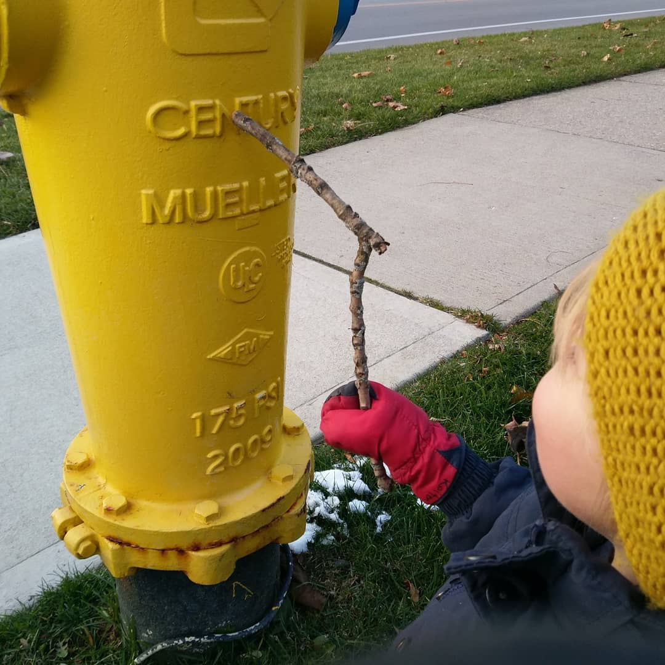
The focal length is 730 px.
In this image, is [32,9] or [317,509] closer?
[32,9]

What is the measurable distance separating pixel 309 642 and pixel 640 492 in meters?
1.21

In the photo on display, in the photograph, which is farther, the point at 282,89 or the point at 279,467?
the point at 279,467

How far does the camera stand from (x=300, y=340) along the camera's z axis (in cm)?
295

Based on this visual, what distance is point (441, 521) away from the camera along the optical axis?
2168 mm

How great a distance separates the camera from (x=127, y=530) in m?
1.41

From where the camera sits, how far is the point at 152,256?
120 centimetres

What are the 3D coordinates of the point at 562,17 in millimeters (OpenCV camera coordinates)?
(4155, -5690, 13164)

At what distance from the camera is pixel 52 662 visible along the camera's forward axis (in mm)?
1763

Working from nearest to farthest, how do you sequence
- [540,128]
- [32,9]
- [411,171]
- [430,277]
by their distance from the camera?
[32,9], [430,277], [411,171], [540,128]

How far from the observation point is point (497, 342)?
2930mm

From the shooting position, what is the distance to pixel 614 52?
8.09 m

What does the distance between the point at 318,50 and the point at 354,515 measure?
4.50 feet

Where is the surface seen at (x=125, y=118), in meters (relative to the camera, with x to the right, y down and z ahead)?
(-0.31, -0.32, 1.10)

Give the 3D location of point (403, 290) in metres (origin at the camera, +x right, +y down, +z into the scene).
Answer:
(0.32, -0.19, 3.28)

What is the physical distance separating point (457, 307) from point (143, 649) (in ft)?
6.36

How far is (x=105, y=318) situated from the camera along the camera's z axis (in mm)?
1266

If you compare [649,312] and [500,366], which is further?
[500,366]

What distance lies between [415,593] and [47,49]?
158 centimetres

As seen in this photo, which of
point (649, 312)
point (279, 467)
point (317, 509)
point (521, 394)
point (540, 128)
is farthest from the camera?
point (540, 128)

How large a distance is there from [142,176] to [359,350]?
44 cm

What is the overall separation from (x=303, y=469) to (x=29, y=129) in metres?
0.88

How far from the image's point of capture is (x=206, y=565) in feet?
4.72
